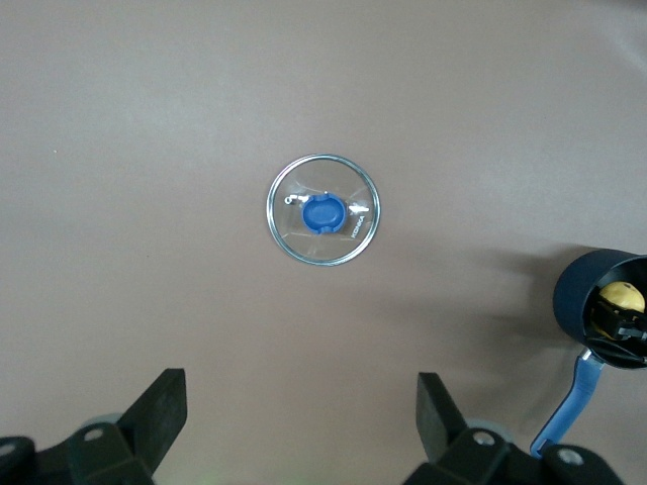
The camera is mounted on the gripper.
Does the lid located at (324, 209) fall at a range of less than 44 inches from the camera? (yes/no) Yes.
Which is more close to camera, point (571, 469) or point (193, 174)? Measured from the camera, the closer of point (571, 469) and point (193, 174) is point (571, 469).
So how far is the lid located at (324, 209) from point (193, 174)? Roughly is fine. Point (193, 174) lies at a distance from the lid located at (324, 209) of about 8 inches.
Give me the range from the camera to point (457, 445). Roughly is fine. From the viewpoint of this photo, point (457, 445) is 4 inches away.
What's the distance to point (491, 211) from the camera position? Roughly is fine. The distance between the lens and point (491, 211) is 24 inches.
